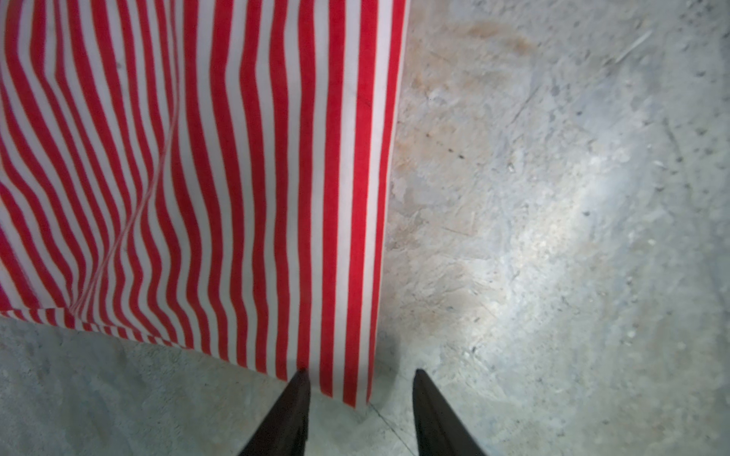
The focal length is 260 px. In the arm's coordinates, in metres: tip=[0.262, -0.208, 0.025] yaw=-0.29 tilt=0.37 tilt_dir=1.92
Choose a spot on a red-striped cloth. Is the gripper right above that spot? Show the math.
Red-striped cloth: at (199, 124)
Where the gripper would land: (364, 360)
Error right in the picture ≈ -0.066 m
Error up in the picture ≈ 0.089 m
Picture right, in the arm's axes = (cos(yaw), sin(yaw)) = (cos(-0.29), sin(-0.29)) = (0.958, -0.286)
Picture up, in the arm's axes = (-sin(yaw), cos(yaw)) = (0.286, 0.958)
Move = error right × picture right + error up × picture up = -0.066 × (0.958, -0.286) + 0.089 × (0.286, 0.958) = (-0.038, 0.104) m
New position = tip + move = (0.262, -0.208) + (-0.038, 0.104) = (0.224, -0.104) m
Distance to move = √((-0.038)² + 0.104²) = 0.111 m
Lined up (within 0.02 m)? 0.111 ≥ 0.02, so no
